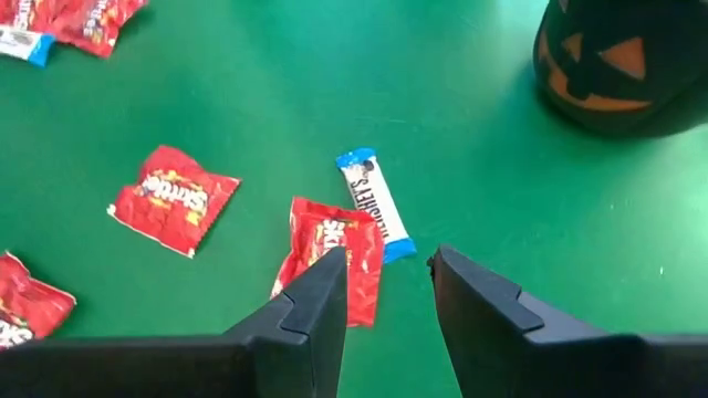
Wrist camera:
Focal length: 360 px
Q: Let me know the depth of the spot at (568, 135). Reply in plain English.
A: About 306 mm.
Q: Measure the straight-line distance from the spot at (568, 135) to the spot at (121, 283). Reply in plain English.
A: It's about 373 mm.
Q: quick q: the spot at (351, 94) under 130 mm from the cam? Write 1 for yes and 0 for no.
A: 0
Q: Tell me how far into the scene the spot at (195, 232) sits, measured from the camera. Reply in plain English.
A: I'd estimate 267 mm.
